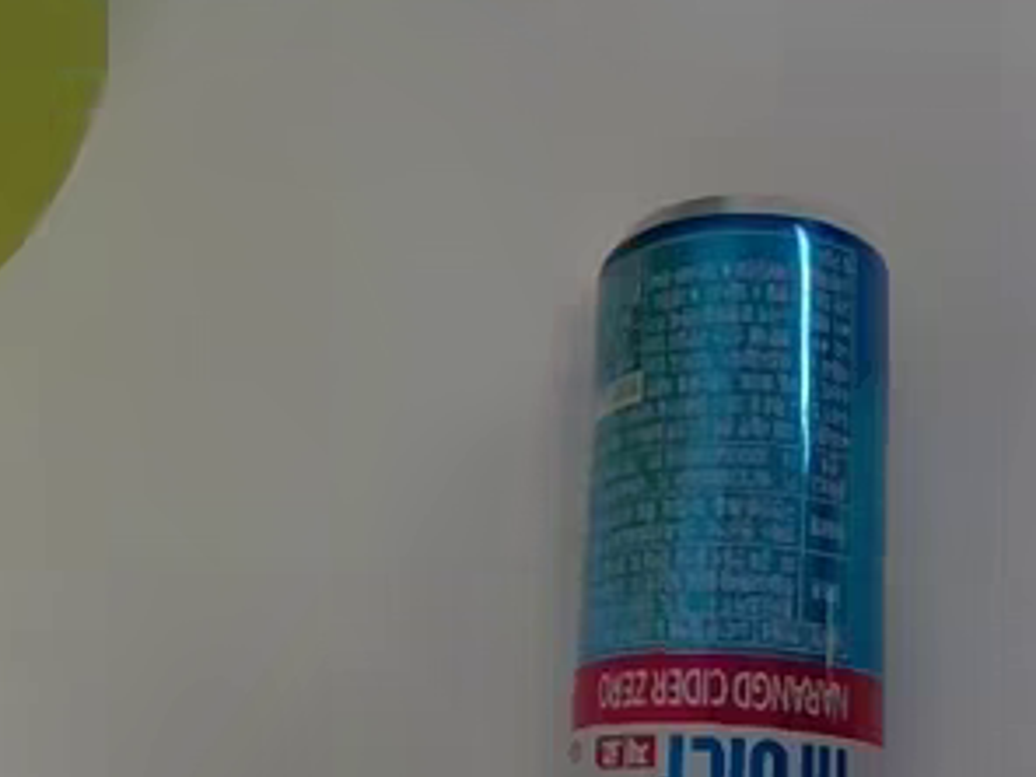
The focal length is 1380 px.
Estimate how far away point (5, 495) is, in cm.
30.5
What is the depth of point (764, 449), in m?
0.221
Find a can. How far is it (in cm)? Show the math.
Location: (726, 645)
Edge pixels: (581, 608), (882, 619)
Size in the image = sqrt((882 - 581)^2 + (619 - 608)^2) = 301 px
True size: about 4.9 cm
Distance from the camera = focal length * true size / size in the image = 1380 * 4.9 / 301 = 22.5 cm
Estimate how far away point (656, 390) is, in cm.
22.9
